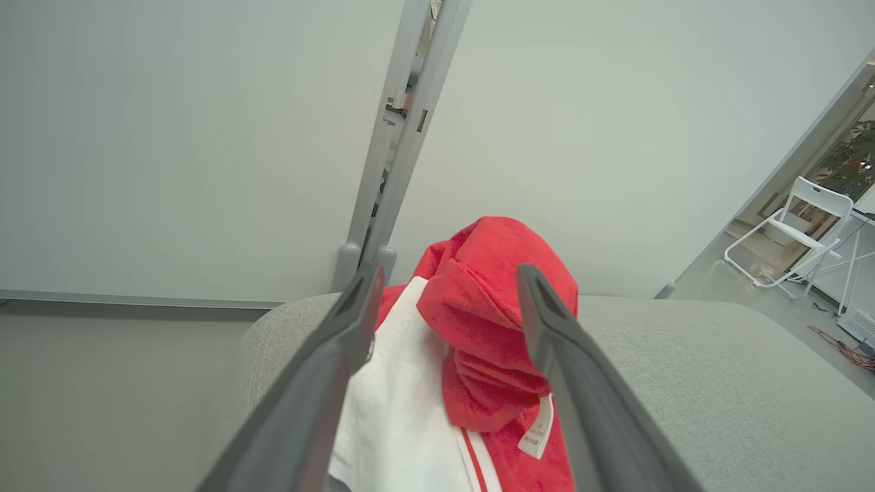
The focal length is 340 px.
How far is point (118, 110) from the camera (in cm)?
40.4
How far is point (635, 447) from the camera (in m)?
0.055
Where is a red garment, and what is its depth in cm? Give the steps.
Location: (496, 385)
Endpoints: (495, 217), (495, 469)
Apparent size = 469 - 217 = 252 px
Real size ≈ 14.9 cm
Depth = focal length · real size / apparent size = 340 · 14.9 / 252 = 20.1 cm
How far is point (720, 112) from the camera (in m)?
0.693
